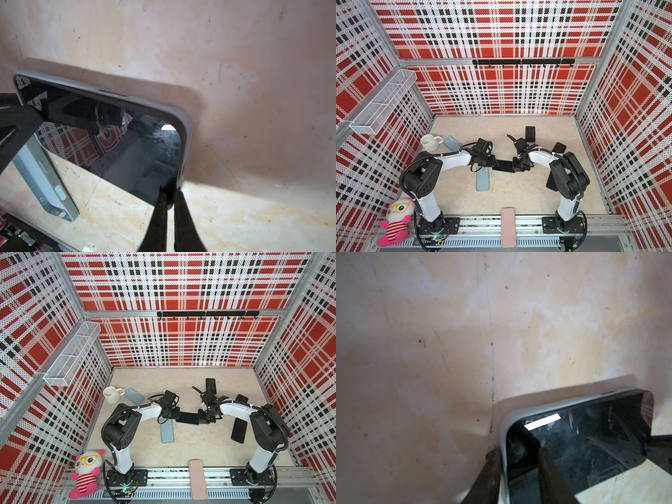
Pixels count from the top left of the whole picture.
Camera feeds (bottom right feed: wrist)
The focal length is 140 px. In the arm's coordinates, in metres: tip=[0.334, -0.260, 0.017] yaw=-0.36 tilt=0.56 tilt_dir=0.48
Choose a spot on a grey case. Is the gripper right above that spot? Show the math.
Grey case: at (504, 426)
Going straight down, the gripper lands at: (519, 458)
Offset right in the picture ≈ -0.009 m
Offset up in the picture ≈ 0.020 m
Picture right, in the arm's axes = (cos(yaw), sin(yaw)) = (cos(-0.36), sin(-0.36)) = (0.936, -0.352)
Picture up, in the arm's axes = (-sin(yaw), cos(yaw)) = (0.352, 0.936)
Move = offset right × picture right + offset up × picture up = -0.009 × (0.936, -0.352) + 0.020 × (0.352, 0.936) = (-0.001, 0.022) m
Goal = tip + move = (0.334, -0.260) + (-0.001, 0.022) = (0.333, -0.238) m
Length of the move = √((-0.001)² + 0.022²) = 0.022 m
Lined up (within 0.02 m)? 0.022 ≥ 0.02, so no
